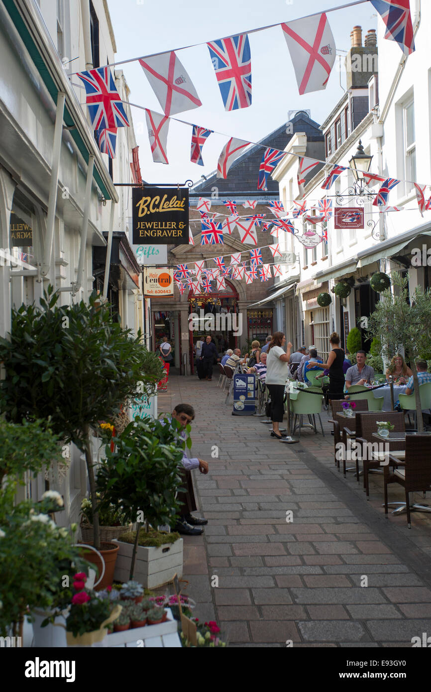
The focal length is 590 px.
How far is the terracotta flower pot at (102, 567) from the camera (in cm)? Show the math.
Endpoints: (101, 542), (101, 590)
Real size ≈ 31.1 cm
Size in the image = 590 − 542 = 48 px
Distance = focal length × real size / size in the image = 590 × 31.1 / 48 = 382.3 cm
